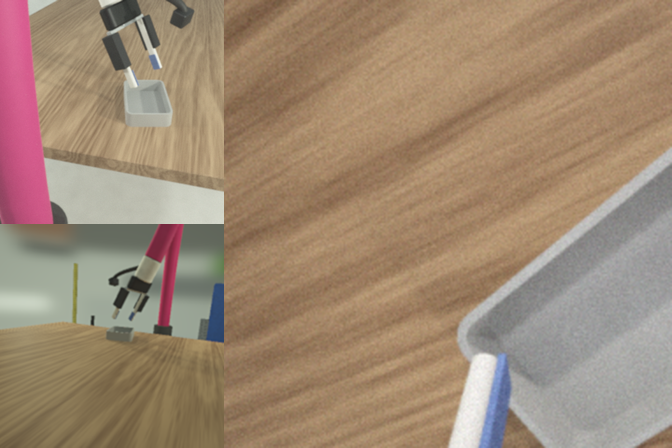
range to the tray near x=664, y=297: 16 cm
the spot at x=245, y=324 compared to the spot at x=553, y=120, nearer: the spot at x=553, y=120
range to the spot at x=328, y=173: 22 cm
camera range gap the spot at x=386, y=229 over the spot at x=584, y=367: 4 cm
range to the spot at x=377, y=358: 22 cm
